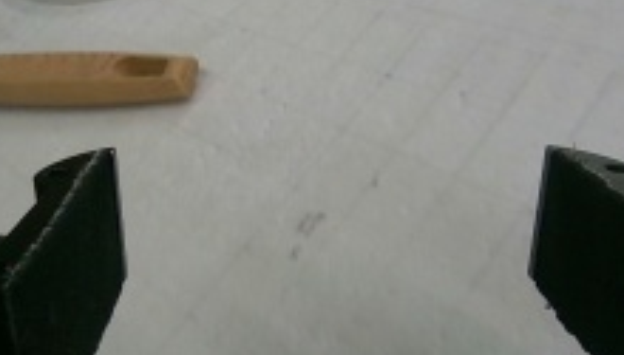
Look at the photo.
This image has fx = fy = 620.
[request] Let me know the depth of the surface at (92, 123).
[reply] 0.229 m.
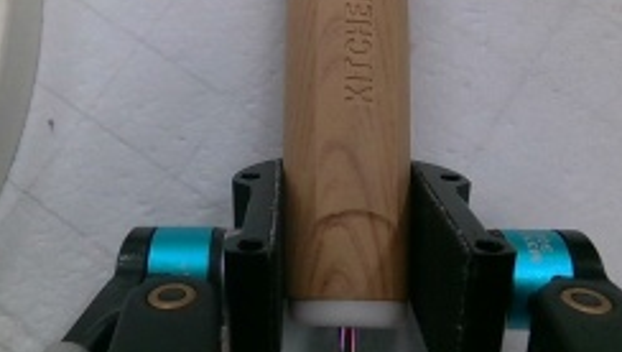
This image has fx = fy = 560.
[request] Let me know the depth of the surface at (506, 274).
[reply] 0.069 m.
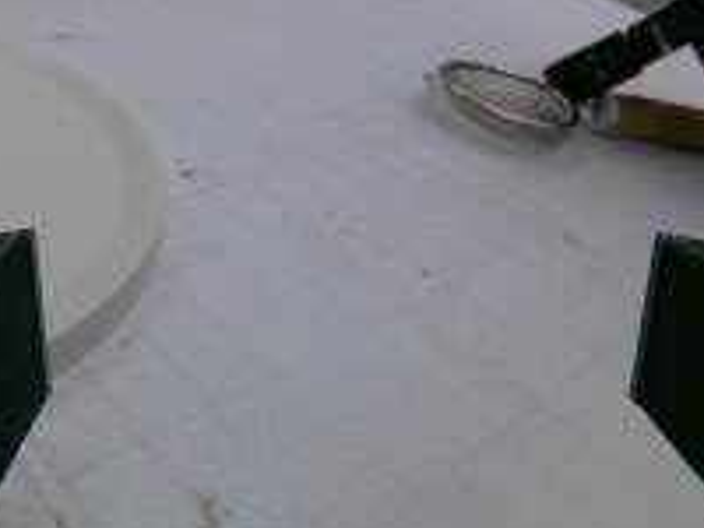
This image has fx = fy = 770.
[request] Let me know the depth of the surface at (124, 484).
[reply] 0.163 m.
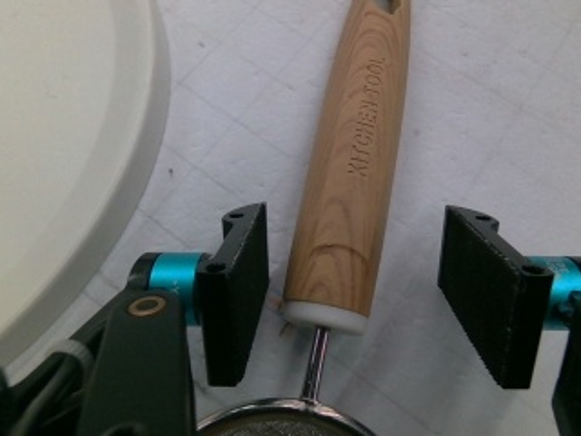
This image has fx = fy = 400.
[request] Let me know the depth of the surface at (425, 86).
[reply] 0.129 m.
